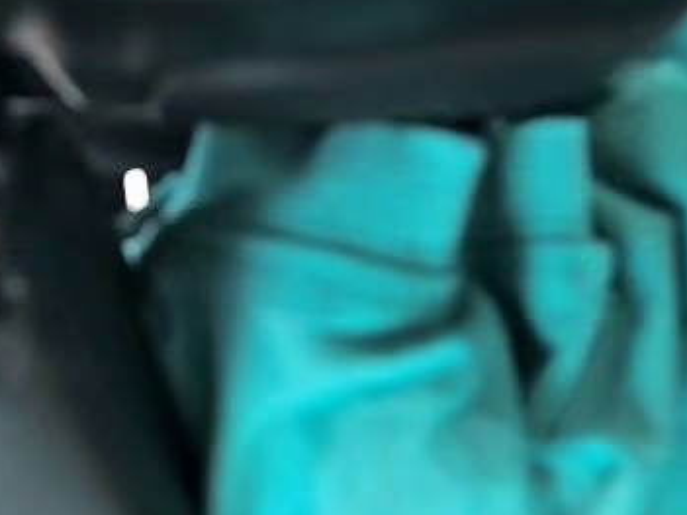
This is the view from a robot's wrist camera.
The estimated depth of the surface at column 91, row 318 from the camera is 6.1cm.
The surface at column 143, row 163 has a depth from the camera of 7.5cm.
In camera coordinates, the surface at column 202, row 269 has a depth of 7.0cm.
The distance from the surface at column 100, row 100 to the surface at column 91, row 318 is 2.3cm.
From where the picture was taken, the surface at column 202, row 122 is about 6.4cm away.
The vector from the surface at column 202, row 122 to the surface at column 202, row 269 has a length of 1.7cm.
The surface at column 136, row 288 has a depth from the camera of 7.0cm.
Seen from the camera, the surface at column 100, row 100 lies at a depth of 6.1cm.
